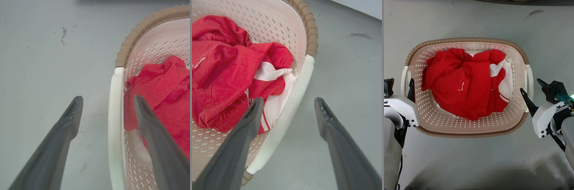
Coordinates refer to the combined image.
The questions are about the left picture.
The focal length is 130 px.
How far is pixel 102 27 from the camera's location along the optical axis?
29.9 centimetres

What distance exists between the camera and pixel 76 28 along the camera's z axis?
314mm

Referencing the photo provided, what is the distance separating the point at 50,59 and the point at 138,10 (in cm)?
23.4

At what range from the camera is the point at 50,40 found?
0.32 m

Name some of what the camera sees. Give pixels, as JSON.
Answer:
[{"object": "basket", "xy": [133, 34]}]

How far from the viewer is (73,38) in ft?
1.02

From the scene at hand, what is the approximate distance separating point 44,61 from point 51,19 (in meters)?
0.12

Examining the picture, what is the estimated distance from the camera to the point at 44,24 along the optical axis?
1.093ft

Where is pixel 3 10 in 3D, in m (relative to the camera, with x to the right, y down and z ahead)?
(-0.248, -0.229, 0.363)

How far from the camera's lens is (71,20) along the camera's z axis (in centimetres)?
31.9

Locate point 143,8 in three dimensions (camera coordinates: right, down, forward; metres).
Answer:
(0.112, -0.203, 0.283)

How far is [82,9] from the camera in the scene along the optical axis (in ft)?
1.03

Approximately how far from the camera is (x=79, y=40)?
308 mm

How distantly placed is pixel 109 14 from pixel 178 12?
202 mm

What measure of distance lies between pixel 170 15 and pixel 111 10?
0.20 m
